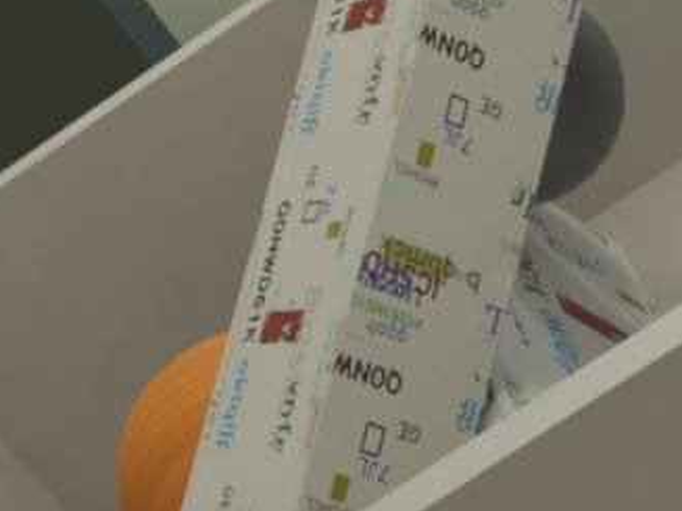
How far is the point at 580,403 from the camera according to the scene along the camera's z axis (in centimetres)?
34.4

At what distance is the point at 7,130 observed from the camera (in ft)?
7.159

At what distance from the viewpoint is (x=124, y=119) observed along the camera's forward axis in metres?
0.621

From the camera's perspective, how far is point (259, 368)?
0.418 m

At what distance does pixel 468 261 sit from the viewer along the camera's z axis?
1.354ft

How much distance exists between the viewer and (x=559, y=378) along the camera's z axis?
0.453m

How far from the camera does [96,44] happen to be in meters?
2.303

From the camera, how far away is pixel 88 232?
634 mm
